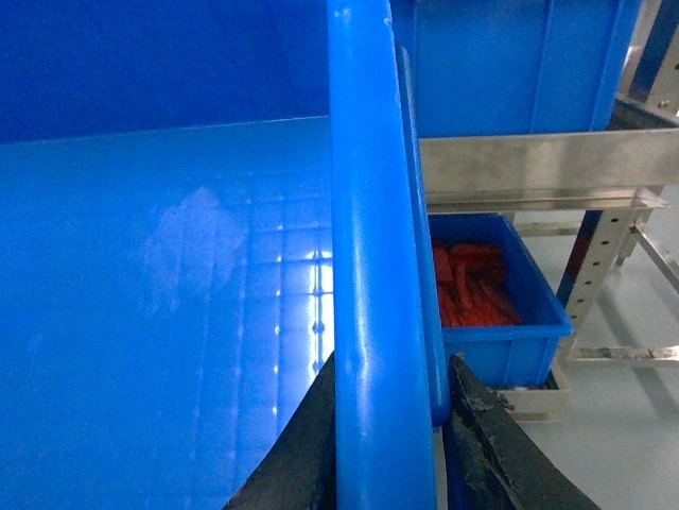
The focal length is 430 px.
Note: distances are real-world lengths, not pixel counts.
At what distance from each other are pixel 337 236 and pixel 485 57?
466 millimetres

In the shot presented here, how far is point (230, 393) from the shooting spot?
22.7 cm

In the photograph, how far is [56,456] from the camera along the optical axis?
0.731 feet

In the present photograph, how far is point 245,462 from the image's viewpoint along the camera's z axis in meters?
0.211

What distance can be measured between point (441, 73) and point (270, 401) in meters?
0.408

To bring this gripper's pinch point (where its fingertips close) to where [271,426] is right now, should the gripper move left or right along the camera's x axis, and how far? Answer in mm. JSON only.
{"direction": "left", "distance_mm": 48}

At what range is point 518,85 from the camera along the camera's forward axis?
1.587ft

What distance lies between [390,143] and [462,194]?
1.682 ft

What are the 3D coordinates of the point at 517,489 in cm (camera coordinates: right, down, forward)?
(2.5, 3.4, 6.3)

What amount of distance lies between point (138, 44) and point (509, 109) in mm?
404

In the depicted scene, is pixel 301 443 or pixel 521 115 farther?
pixel 521 115

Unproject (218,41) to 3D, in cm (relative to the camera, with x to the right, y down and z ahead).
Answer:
(-7.8, -13.3, 25.5)

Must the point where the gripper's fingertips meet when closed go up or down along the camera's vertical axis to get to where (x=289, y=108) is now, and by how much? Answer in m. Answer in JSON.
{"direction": "up", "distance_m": 0.128}

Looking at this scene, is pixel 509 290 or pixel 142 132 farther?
pixel 509 290

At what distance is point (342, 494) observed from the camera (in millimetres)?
64

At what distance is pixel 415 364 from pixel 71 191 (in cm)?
29.8

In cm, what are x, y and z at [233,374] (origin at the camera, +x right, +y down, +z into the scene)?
(-6.1, 6.0, 23.1)

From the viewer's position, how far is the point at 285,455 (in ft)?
0.221

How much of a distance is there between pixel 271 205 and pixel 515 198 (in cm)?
41.8

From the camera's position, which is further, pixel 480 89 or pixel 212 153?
pixel 480 89

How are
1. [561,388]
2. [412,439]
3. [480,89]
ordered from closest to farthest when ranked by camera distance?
[412,439], [480,89], [561,388]

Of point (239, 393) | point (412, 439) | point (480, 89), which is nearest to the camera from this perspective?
point (412, 439)

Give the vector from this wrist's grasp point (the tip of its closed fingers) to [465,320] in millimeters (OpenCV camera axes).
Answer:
(244, 99, 813)

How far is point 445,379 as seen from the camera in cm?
8.1

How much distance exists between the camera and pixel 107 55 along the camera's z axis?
266 millimetres

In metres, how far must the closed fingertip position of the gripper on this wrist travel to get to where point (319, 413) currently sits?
0.030

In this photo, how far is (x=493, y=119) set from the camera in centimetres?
50.9
